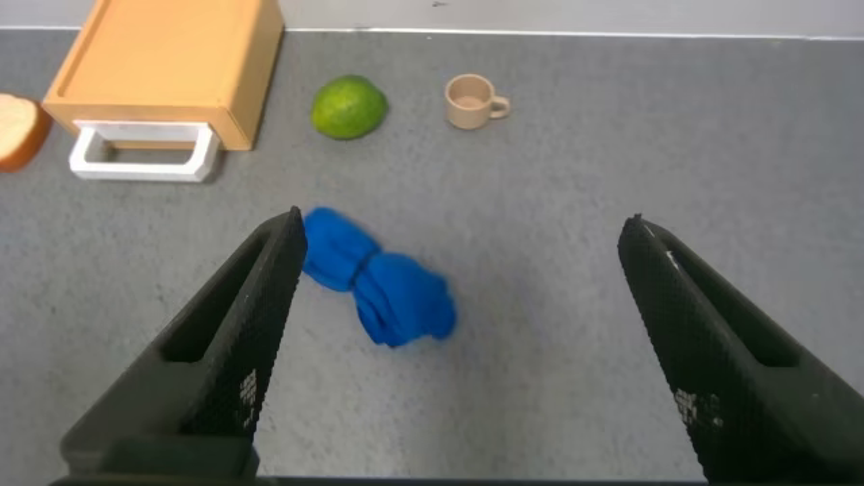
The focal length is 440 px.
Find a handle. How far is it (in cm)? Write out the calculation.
Position in the image: (88, 166)
Edge pixels: (73, 150), (216, 152)
Apparent size = sqrt((216 - 73)^2 + (152 - 150)^2) = 143 px
Physical size: about 15.1 cm
Depth = focal length * physical size / apparent size = 440 * 15.1 / 143 = 46.5 cm
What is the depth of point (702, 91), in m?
0.53
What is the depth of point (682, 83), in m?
0.54
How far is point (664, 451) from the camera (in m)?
0.37
